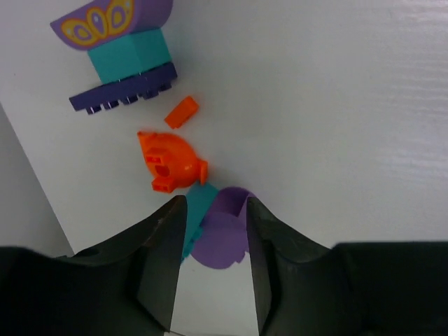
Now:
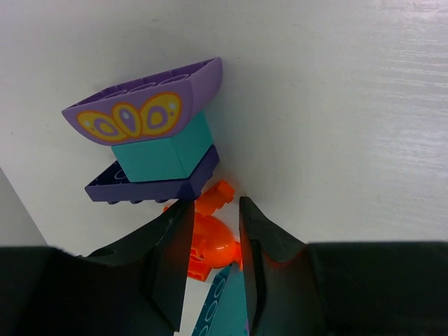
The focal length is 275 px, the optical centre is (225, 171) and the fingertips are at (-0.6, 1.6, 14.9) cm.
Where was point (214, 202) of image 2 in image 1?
[180, 115]
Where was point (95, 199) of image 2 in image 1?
[77, 107]
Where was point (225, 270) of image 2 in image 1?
[192, 189]
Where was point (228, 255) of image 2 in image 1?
[192, 172]
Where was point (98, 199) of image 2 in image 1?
[79, 108]
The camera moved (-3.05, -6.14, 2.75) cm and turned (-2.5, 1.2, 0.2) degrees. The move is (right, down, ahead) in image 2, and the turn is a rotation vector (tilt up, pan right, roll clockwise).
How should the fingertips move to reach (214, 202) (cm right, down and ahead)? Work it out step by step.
Match in image 1: (180, 115)
Lens distortion: small
With the camera's turn undone = (180, 115) rotated by (2.5, -1.2, -0.2) degrees = (173, 102)
Parallax in y = 102 - 202 = -100 px
Pixels from centre = 102 - 171 = -69 px
Depth = (focal length * move down - pixels from centre * move ahead) / parallax = (275 * (-6.14) - (-69) * 2.75) / (-100) = (-1688.5 - (-189.75)) / (-100) = -1498.75 / (-100) = 15.0 cm
Right of the camera = (x - centre x) * depth / focal length = (214 - 225) * 15.0 / 275 = -0.6 cm
Down from the camera = (y - centre y) * depth / focal length = (202 - 171) * 15.0 / 275 = 1.7 cm
From the fingertips = (right, down, depth) - fingertips = (-0.6, 1.7, 15.0) - (-0.6, 1.6, 14.9) = (0.0, 0.1, 0.1) cm
Between the fingers? yes
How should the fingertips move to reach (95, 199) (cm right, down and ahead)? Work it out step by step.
Match in image 1: (77, 107)
Lens distortion: small
With the camera's turn undone = (77, 107) rotated by (2.5, -1.2, -0.2) degrees = (68, 94)
Parallax in y = 94 - 199 = -105 px
Pixels from centre = 94 - 171 = -77 px
Depth = (focal length * move down - pixels from centre * move ahead) / parallax = (275 * (-6.14) - (-77) * 2.75) / (-105) = (-1688.5 - (-211.75)) / (-105) = -1476.75 / (-105) = 14.1 cm
Right of the camera = (x - centre x) * depth / focal length = (95 - 225) * 14.1 / 275 = -6.7 cm
Down from the camera = (y - centre y) * depth / focal length = (199 - 171) * 14.1 / 275 = 1.4 cm
From the fingertips = (right, down, depth) - fingertips = (-6.7, 1.4, 14.1) - (-0.6, 1.6, 14.9) = (-6.1, -0.2, -0.8) cm
Between the fingers? no
